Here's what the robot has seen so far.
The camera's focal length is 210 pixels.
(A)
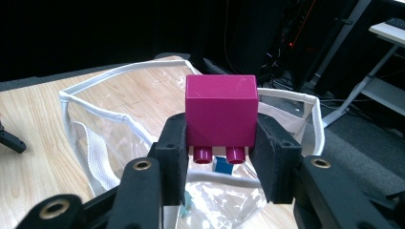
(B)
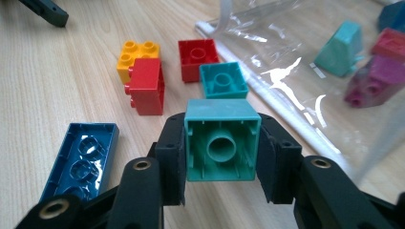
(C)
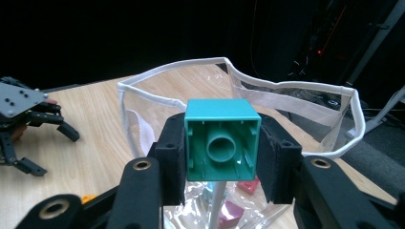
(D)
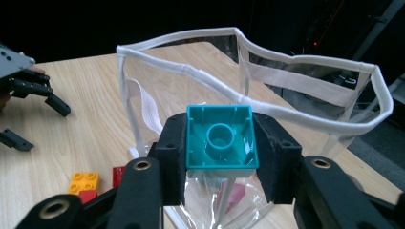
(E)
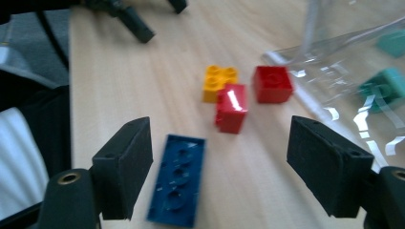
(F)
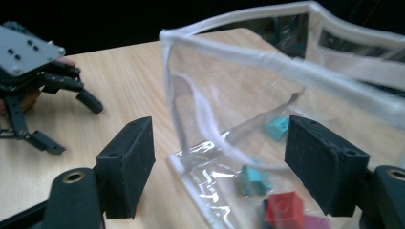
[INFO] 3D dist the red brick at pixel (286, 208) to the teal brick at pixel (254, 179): 4.3 centimetres.
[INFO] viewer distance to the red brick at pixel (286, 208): 21.7 centimetres.
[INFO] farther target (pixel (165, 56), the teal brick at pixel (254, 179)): The teal brick at pixel (254, 179).
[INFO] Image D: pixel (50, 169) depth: 29.1 centimetres.
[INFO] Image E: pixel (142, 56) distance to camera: 23.9 centimetres.
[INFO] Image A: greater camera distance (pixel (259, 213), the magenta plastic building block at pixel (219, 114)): Pixel (259, 213).
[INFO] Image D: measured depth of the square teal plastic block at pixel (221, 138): 10.0 centimetres.
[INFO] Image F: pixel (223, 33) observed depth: 56.9 centimetres.
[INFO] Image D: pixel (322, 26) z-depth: 175.6 centimetres.
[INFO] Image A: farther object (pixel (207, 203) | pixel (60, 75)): Pixel (60, 75).
